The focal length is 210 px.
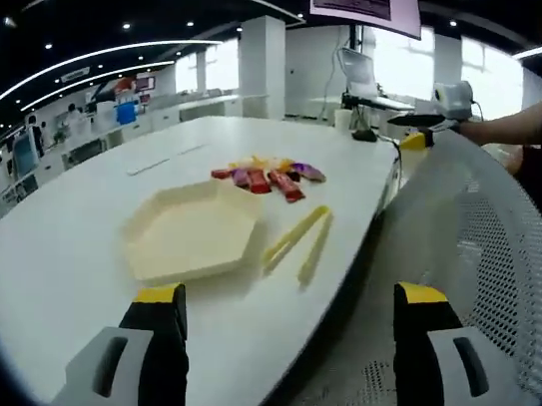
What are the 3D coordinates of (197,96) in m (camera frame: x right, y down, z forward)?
(-1.594, -2.208, 3.828)

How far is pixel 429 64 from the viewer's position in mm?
2514

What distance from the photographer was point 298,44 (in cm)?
395.8

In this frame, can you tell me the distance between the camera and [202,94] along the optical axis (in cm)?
387.5

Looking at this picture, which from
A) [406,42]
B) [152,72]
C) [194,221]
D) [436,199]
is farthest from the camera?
[152,72]

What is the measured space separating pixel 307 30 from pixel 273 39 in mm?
1073

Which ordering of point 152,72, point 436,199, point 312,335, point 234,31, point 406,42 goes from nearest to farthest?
1. point 312,335
2. point 436,199
3. point 406,42
4. point 234,31
5. point 152,72

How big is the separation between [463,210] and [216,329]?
0.931 ft

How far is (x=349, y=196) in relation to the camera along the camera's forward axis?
1.165ft

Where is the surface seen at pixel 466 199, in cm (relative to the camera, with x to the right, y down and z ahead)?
(21.7, -0.2, 15.9)

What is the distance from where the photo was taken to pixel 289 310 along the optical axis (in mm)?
182

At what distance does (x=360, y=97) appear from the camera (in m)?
0.78

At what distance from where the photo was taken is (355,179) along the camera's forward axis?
410 mm

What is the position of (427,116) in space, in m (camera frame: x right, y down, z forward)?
(0.317, -0.177, 0.315)

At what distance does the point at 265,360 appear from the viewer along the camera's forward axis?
13.9cm

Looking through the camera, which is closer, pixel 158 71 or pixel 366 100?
pixel 366 100

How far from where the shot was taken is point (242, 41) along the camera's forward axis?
356.8 centimetres

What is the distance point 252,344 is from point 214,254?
0.12 meters

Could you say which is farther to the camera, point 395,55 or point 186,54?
point 186,54

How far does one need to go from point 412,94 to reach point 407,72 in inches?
18.47

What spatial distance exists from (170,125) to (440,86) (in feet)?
8.66

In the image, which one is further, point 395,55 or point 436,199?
point 395,55

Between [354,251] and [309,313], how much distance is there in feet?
0.34
